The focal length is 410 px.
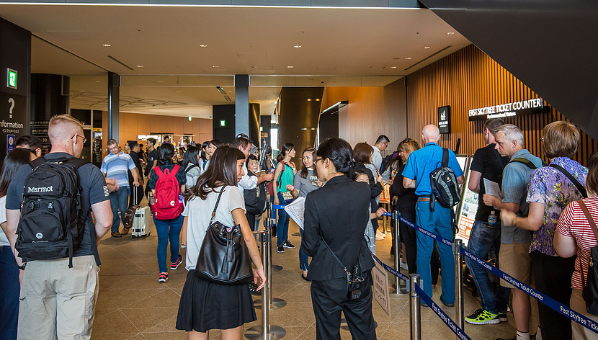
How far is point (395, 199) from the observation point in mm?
5977

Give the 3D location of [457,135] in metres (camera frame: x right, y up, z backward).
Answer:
(3.69, 0.80, -9.44)

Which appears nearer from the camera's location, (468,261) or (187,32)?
(468,261)

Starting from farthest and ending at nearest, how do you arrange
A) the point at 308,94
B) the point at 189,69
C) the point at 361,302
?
the point at 308,94, the point at 189,69, the point at 361,302

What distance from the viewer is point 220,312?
91.6 inches

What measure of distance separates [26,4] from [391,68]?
859cm

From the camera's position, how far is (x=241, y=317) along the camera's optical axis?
93.8 inches

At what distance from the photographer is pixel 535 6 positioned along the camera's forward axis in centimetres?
397

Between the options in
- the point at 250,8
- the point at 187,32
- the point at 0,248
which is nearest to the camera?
the point at 0,248

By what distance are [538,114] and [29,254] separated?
23.0 ft

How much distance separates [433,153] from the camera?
4.34 meters

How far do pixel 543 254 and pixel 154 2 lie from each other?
622 cm

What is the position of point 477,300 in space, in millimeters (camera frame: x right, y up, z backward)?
(1955, -1430, -4479)

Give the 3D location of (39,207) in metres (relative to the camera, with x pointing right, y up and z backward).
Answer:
(-1.35, -0.19, -2.16)

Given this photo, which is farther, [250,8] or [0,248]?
[250,8]

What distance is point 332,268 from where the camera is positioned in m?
2.34

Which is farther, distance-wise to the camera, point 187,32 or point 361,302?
point 187,32

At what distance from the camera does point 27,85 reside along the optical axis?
768 centimetres

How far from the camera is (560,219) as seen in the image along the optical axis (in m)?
2.23

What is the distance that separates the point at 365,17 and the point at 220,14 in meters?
2.48

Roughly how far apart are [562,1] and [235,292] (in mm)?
3678

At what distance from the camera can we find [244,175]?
4411 mm

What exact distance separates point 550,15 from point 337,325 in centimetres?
342
